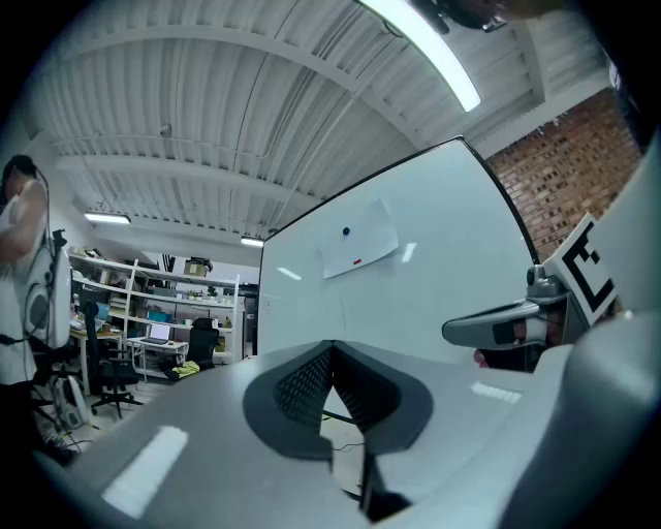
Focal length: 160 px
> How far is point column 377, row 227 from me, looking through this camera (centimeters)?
Around 50.8 centimeters.
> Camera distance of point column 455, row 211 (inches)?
Around 14.2 inches.
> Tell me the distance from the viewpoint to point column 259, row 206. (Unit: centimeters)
Around 224.6 centimeters.
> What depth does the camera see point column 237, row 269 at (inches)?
Around 125.3 inches.
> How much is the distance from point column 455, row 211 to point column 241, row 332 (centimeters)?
Around 346.4 centimeters.
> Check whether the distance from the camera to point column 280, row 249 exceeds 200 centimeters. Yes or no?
No.
